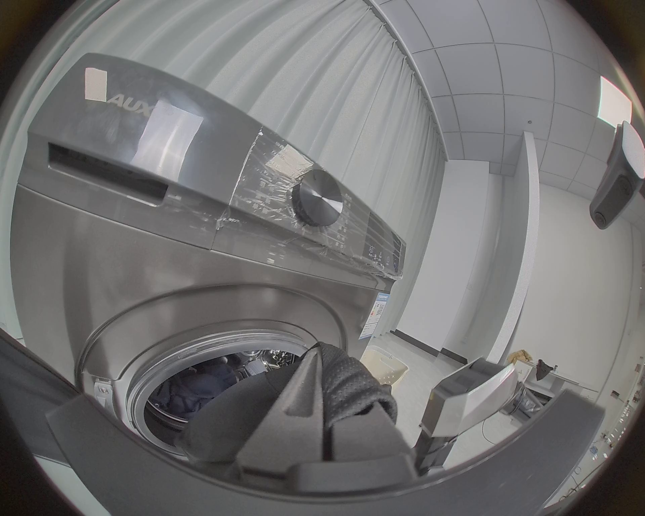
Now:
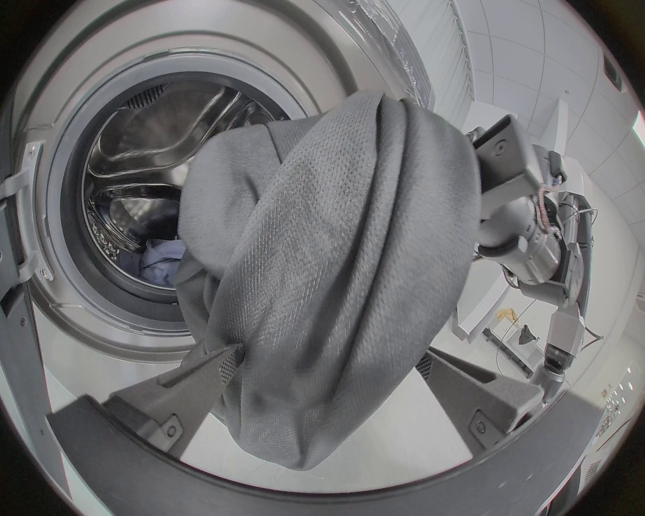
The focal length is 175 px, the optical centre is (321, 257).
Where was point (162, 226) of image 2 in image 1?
hidden
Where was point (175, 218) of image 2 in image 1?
hidden
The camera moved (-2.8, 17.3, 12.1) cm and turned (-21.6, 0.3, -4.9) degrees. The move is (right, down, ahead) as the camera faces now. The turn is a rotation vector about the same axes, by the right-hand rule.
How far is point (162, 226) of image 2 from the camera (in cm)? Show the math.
Same point in image 1: hidden, so can't triangulate
Estimated depth ≈ 36.8 cm
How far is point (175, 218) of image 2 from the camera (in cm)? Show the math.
Same point in image 1: hidden, so can't triangulate
Estimated depth ≈ 39.0 cm
